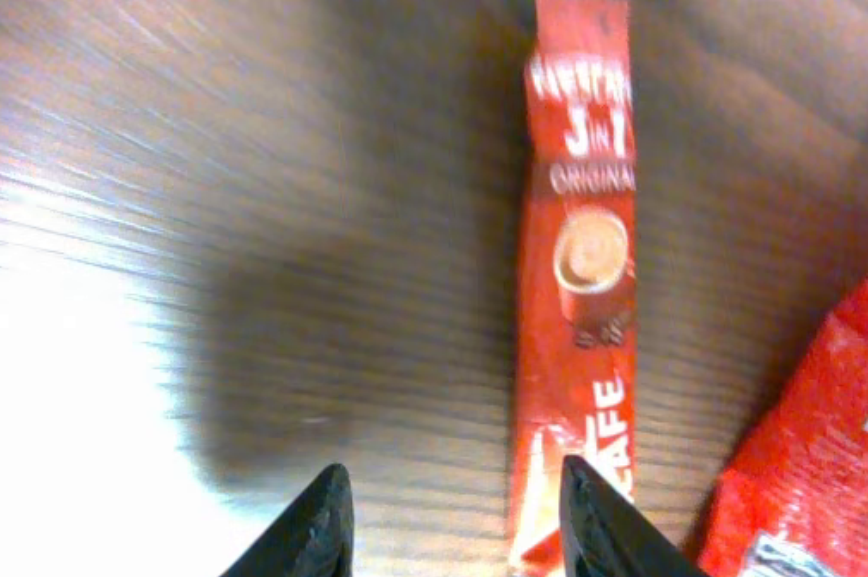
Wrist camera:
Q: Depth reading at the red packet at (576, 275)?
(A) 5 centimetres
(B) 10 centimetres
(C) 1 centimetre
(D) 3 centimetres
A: (B) 10 centimetres
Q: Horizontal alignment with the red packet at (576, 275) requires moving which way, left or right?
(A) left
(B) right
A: (B) right
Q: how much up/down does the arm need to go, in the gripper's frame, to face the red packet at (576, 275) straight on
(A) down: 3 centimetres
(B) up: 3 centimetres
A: (B) up: 3 centimetres
